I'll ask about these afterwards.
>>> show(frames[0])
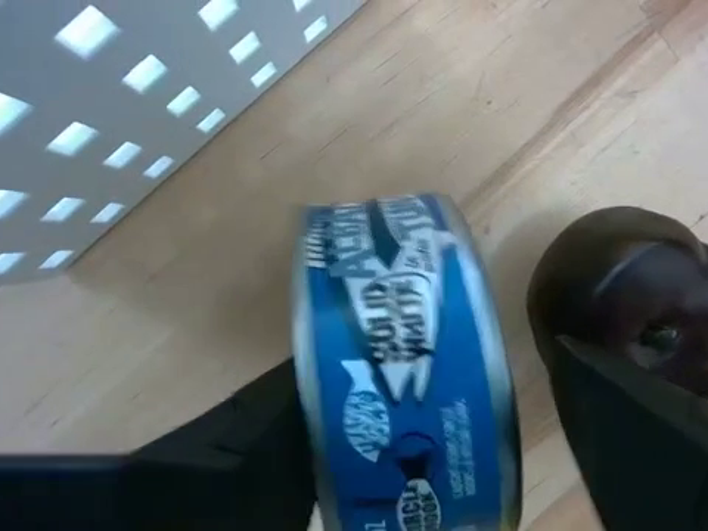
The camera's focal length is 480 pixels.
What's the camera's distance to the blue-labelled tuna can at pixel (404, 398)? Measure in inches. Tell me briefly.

2.8 inches, roughly.

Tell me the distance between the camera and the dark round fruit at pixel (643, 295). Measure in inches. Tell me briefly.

Estimated at 4.2 inches.

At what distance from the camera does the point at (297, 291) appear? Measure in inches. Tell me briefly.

Maybe 3.2 inches.

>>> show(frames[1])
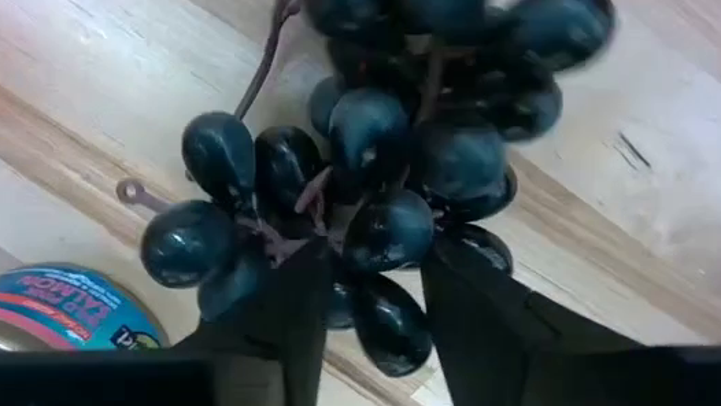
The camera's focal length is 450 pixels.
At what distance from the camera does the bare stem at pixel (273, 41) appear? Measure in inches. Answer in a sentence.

That's 4.8 inches.

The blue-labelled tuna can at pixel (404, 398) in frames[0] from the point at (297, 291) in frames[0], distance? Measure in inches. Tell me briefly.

Looks like 1.0 inches.

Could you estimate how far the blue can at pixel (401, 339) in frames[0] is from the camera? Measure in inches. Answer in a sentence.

It's roughly 2.9 inches from the lens.

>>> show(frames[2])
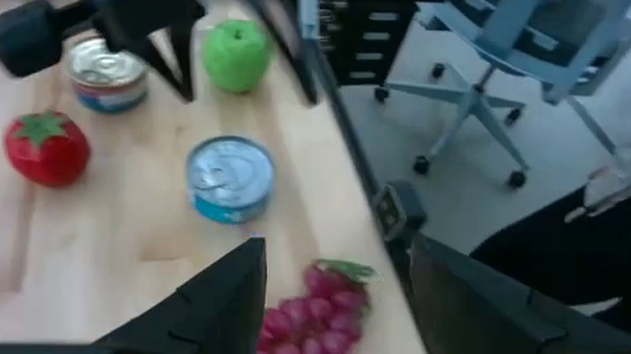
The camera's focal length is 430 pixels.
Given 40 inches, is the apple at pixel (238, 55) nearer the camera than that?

yes

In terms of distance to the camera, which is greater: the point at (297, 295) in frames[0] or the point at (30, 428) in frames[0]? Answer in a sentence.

The more distant is the point at (30, 428) in frames[0].

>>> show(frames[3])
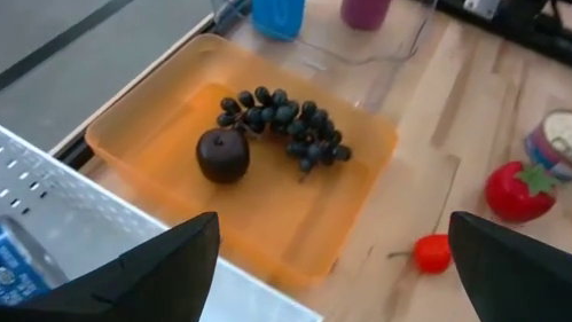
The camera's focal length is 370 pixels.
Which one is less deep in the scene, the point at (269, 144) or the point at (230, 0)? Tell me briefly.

Looks like the point at (269, 144).

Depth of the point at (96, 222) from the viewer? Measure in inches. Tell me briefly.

14.1 inches or so.

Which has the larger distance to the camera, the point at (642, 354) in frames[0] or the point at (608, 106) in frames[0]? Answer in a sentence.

That's the point at (608, 106) in frames[0].

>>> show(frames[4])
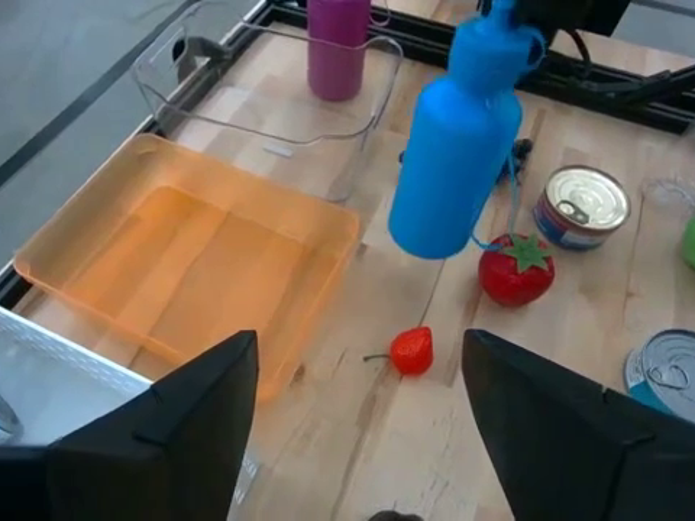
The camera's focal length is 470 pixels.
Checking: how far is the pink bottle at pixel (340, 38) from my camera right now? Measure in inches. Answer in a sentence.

It's 21.1 inches away.

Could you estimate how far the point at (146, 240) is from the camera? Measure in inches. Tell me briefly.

Somewhere near 18.8 inches.

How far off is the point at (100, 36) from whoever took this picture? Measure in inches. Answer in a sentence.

The point at (100, 36) sits about 83.2 inches away.

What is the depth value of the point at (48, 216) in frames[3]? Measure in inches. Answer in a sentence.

I'd estimate 14.0 inches.

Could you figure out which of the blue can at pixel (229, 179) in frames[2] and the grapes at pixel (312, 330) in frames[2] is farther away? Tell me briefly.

Looks like the blue can.

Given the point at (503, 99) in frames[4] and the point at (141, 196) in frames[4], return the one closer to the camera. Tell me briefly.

The point at (503, 99) in frames[4], it seems.

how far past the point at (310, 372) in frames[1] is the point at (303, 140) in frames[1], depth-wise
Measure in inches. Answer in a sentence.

It's 1.2 inches deeper.

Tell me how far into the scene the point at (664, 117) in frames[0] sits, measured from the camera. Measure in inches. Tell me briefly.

5.9 inches or so.

